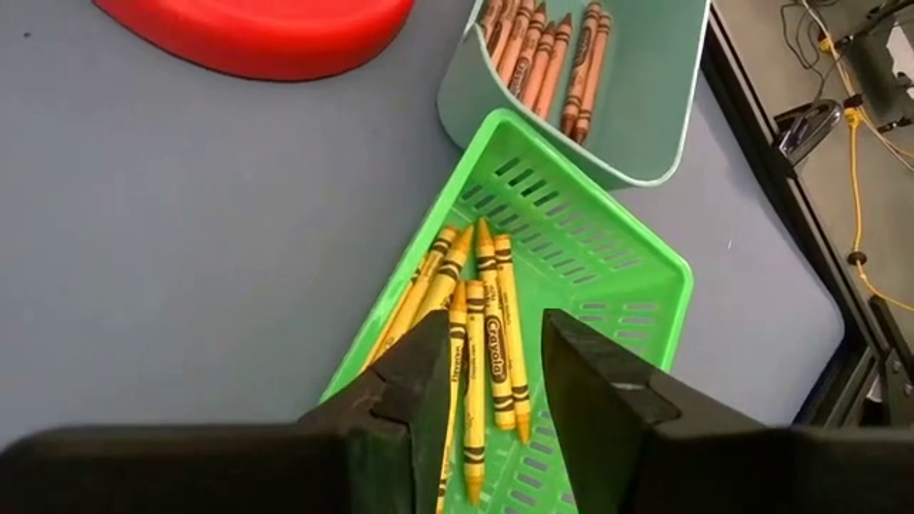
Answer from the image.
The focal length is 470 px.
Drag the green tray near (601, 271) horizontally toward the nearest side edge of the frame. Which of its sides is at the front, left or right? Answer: right
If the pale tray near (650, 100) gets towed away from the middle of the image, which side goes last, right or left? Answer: left
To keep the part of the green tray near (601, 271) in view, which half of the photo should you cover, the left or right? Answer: left
